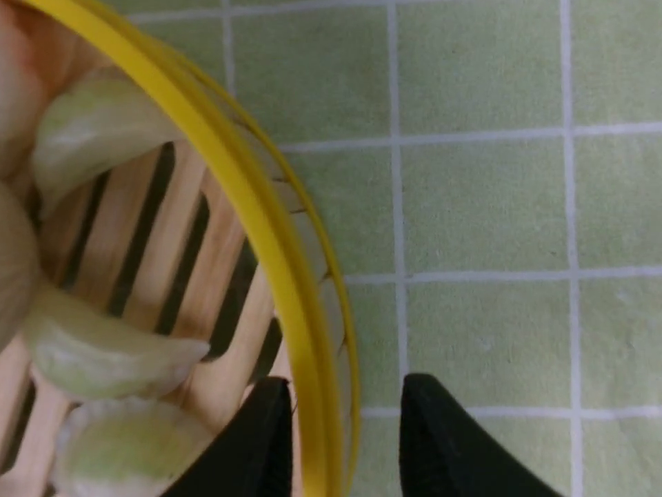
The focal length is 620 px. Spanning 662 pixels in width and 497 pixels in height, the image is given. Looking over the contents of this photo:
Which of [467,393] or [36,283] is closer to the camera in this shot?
[36,283]

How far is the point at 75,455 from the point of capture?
5.89 inches

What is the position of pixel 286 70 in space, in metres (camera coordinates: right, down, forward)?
(-0.013, -0.052, 0.185)

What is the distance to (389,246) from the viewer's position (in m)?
0.186

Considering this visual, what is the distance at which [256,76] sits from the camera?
0.186 meters

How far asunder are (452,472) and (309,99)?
129 millimetres

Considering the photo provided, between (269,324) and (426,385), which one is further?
(269,324)

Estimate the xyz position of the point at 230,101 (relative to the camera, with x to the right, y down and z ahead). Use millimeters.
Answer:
(-30, -43, 185)

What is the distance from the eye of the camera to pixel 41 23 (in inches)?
5.96

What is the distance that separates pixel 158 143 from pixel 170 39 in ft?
0.160

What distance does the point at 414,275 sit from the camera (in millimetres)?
185

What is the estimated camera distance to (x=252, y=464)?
84 mm

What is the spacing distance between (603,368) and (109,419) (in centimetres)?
13.6

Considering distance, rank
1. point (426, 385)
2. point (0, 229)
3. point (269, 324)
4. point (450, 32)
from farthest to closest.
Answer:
point (450, 32)
point (269, 324)
point (0, 229)
point (426, 385)

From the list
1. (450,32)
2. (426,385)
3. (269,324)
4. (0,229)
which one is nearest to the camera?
(426,385)

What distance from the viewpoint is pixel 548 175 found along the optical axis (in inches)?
7.11

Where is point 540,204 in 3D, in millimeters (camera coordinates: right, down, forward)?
(60, -13, 181)

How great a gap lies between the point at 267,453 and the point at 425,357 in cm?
10.4

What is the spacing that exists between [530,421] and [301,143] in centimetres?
10.6

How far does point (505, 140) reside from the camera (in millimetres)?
181

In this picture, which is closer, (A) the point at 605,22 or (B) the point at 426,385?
(B) the point at 426,385

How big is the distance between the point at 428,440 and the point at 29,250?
10.0cm

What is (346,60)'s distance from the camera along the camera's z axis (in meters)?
0.184
